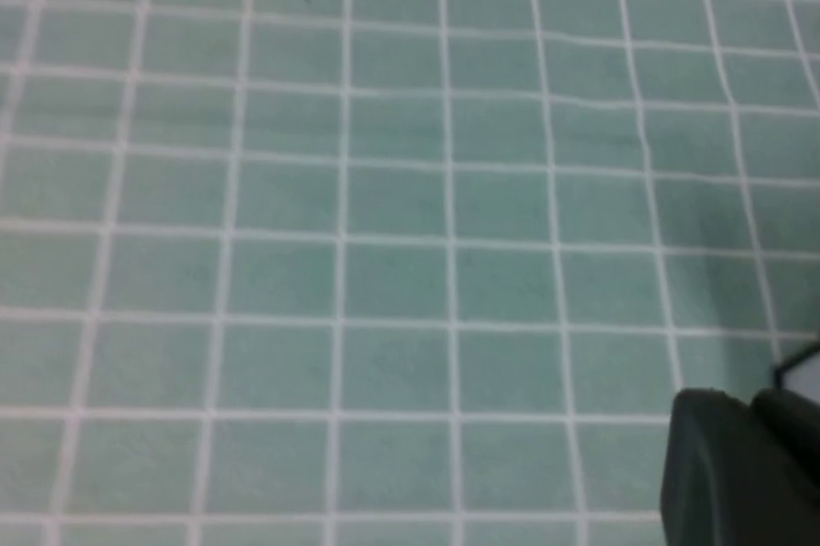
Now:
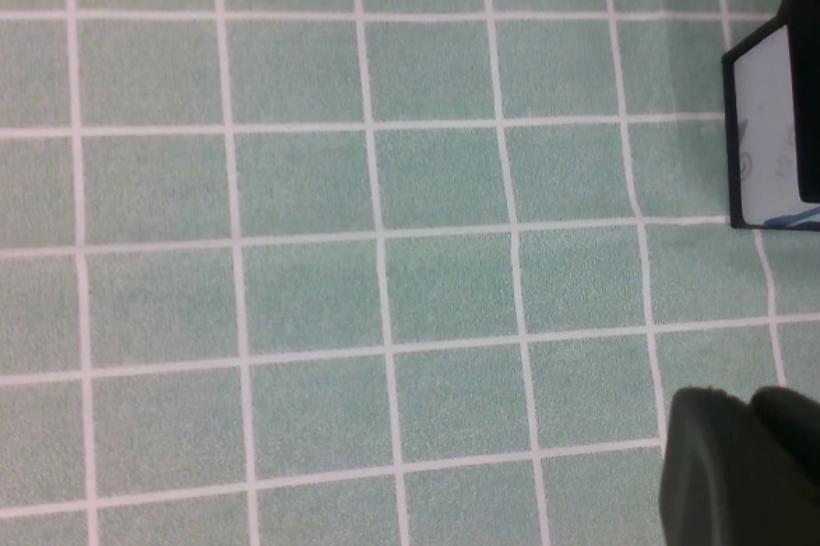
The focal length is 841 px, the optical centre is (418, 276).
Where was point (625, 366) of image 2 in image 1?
out of view
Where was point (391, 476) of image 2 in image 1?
out of view
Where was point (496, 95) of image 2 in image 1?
[570, 395]
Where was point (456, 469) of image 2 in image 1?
out of view
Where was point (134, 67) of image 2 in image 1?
[265, 363]
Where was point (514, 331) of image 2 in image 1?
out of view
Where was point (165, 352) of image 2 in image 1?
out of view
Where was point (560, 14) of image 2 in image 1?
[626, 327]
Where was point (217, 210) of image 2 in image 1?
[322, 489]
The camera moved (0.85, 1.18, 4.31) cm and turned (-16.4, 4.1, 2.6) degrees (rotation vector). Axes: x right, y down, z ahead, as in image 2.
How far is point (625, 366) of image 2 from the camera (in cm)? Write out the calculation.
Same point in image 1: out of view, so can't triangulate
Depth ≈ 28.6 cm
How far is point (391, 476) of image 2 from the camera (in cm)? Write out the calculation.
Same point in image 1: out of view, so can't triangulate
Depth ≈ 26.6 cm
